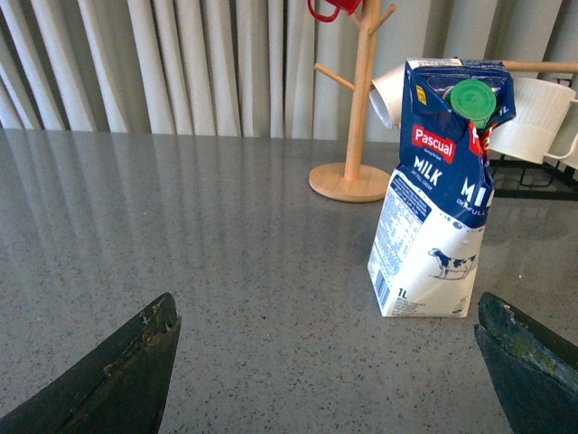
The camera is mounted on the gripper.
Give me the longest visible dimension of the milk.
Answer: Around 19.3 cm.
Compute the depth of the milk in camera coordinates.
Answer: Around 24.5 cm.
